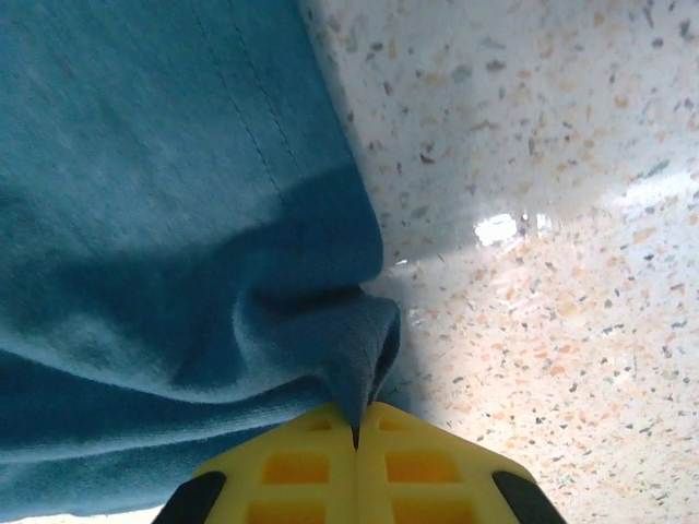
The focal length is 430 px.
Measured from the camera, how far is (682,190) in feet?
0.317

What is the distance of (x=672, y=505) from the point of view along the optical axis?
0.165m

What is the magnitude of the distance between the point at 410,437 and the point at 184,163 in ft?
0.236

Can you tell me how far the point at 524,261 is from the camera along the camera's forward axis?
10.8 centimetres

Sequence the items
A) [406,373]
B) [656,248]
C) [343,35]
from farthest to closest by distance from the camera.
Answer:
[406,373]
[656,248]
[343,35]

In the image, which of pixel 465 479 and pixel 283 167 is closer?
pixel 465 479

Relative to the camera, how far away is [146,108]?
3.42 inches

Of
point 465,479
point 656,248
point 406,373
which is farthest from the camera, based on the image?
point 406,373

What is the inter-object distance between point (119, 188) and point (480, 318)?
95 mm

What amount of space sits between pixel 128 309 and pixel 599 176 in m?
0.118

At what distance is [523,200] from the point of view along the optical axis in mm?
99

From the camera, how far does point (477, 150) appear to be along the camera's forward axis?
9.3cm

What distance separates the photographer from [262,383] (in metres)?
0.104

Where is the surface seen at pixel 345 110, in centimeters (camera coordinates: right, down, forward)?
(-0.1, -3.3, 8.9)

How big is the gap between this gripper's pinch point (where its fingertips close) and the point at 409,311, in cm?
3.6

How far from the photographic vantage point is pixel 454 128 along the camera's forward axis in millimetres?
90

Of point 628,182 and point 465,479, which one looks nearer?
point 465,479

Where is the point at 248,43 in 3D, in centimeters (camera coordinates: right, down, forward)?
(-1.9, -4.2, 8.1)

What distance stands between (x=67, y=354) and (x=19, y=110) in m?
0.059

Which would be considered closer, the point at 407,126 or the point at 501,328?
the point at 407,126

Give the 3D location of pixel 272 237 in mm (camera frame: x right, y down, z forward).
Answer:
(-18, -7, 100)

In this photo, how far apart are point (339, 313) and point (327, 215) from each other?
23 mm

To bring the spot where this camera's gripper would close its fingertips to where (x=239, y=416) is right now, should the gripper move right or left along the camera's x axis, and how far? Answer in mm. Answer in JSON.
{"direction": "left", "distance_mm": 32}

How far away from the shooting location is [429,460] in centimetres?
7.1

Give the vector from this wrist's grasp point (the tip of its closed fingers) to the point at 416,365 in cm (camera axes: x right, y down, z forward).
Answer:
(1.8, -0.5, 3.5)

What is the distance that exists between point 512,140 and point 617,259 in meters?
0.044

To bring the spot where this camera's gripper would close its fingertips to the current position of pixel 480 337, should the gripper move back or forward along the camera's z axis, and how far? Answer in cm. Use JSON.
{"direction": "forward", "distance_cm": 2.8}
